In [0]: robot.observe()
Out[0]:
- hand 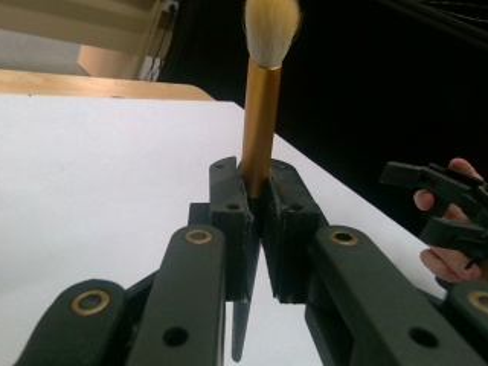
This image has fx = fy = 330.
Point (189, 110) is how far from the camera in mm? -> 520
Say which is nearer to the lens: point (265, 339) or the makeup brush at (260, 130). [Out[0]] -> makeup brush at (260, 130)
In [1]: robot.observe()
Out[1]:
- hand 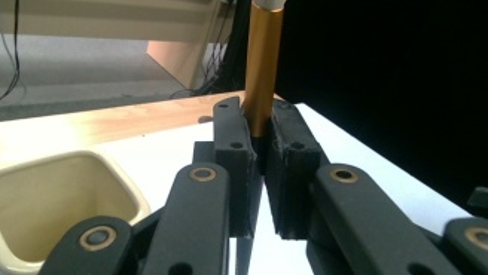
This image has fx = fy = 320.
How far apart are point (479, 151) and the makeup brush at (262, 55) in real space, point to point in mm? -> 1214
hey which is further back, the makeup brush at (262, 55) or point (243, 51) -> point (243, 51)
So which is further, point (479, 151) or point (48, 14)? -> point (48, 14)
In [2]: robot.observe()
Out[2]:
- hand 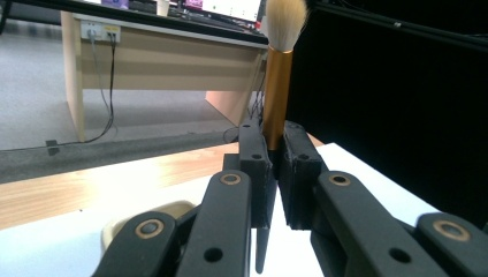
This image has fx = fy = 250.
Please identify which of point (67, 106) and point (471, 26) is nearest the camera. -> point (471, 26)
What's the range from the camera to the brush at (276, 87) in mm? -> 91
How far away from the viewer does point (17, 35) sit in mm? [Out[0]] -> 2005
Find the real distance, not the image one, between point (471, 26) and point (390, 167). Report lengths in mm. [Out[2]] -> 640
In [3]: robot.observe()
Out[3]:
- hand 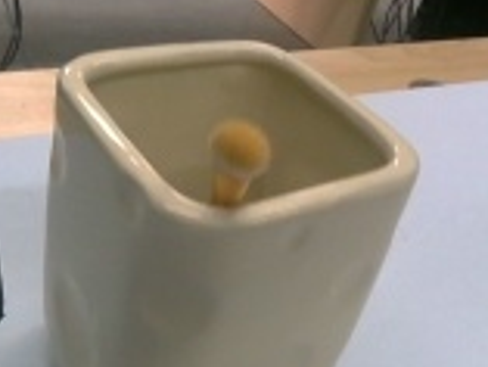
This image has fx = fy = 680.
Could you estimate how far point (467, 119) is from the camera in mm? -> 459
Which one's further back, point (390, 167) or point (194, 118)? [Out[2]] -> point (194, 118)
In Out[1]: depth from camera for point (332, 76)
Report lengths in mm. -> 1358
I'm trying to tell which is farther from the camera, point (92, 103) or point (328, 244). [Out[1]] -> point (92, 103)
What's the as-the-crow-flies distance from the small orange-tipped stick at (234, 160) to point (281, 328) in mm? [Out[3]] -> 69
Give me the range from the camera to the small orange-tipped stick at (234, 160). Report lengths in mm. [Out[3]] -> 124
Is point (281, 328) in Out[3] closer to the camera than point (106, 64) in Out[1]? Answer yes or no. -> yes
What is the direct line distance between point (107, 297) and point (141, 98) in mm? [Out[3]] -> 63
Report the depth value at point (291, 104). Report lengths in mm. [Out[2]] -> 1598
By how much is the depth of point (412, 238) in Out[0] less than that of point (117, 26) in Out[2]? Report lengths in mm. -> 728
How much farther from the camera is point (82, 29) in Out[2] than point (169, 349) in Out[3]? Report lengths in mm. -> 1021
